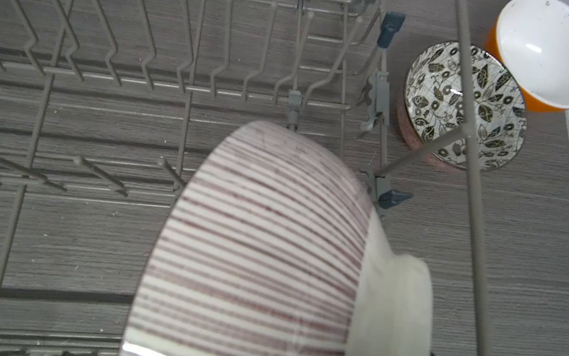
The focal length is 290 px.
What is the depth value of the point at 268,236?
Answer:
2.5 in, roughly.
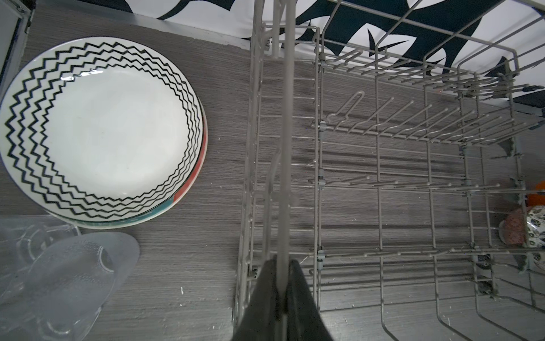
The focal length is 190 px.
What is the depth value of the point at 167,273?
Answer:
10.5 in, roughly.
